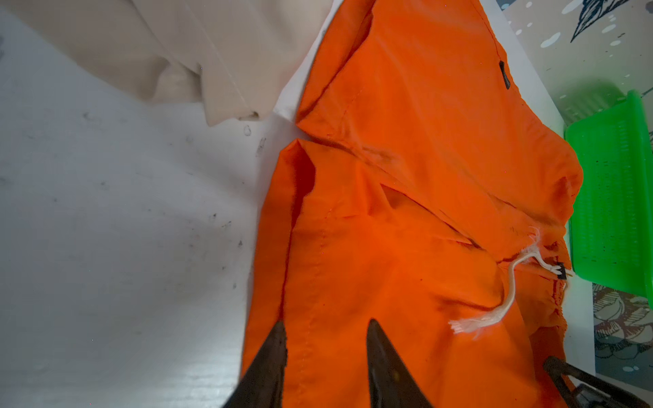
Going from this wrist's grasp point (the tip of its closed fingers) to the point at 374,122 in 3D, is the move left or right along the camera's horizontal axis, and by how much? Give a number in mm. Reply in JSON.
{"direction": "right", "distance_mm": 38}

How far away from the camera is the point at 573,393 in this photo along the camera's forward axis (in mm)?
207

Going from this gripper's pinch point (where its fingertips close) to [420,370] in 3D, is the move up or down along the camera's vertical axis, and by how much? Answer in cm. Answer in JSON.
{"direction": "down", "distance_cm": 7.8}

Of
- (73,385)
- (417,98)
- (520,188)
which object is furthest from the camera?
(520,188)

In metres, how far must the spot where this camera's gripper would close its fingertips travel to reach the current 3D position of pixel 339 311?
0.057

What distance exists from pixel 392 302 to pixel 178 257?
0.474ft

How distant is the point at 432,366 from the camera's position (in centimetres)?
19.2

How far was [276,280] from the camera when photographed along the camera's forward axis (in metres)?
0.130

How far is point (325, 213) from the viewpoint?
0.475 feet

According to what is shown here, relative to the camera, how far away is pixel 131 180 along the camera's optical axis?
0.100m

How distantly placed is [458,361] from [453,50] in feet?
0.975

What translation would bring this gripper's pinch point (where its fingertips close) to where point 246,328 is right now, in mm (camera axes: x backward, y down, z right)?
(-27, 13, -41)

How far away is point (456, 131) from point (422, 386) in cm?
22.6

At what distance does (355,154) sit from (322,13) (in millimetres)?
85

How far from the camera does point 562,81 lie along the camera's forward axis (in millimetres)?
486

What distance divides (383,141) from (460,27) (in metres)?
0.198

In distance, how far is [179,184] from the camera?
0.110m

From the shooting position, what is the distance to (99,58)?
91mm

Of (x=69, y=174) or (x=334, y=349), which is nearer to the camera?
(x=69, y=174)

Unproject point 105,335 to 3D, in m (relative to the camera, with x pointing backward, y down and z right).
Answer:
(-0.092, 0.052, -0.088)

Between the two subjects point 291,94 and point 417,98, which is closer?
point 291,94

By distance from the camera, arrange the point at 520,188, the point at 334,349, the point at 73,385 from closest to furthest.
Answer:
the point at 73,385 → the point at 334,349 → the point at 520,188

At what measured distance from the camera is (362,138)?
0.167 meters

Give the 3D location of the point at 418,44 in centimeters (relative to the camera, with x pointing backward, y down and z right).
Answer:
(-21.8, -13.7, 8.9)

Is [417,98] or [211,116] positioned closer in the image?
[211,116]

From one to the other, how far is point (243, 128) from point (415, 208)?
0.135 metres

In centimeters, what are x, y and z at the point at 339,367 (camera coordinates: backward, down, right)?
(-14.7, 10.0, 0.9)
